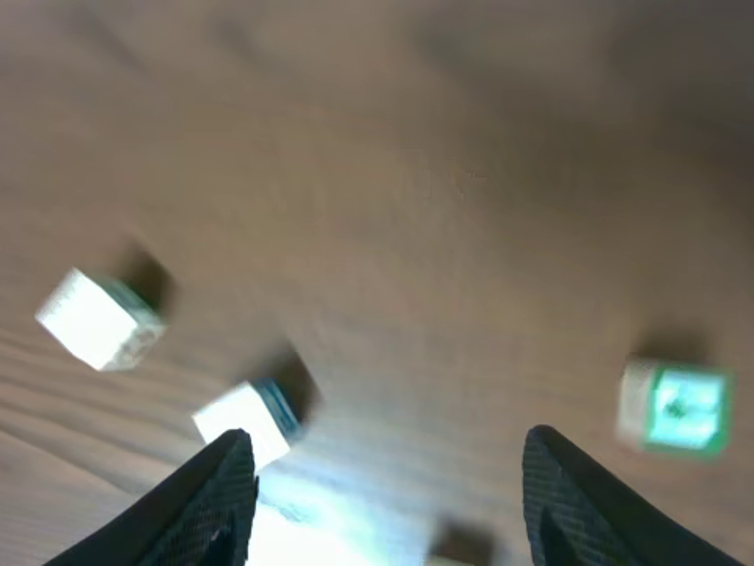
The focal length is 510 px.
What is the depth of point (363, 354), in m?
0.244
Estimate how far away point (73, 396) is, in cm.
26.0
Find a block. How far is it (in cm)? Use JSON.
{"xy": [95, 315], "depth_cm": 22.9}
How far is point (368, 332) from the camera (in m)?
0.245
